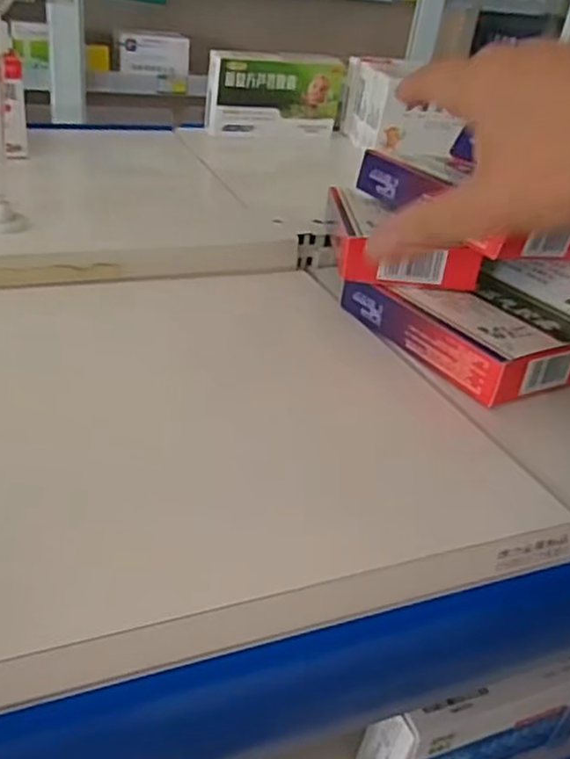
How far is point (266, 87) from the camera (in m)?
0.70
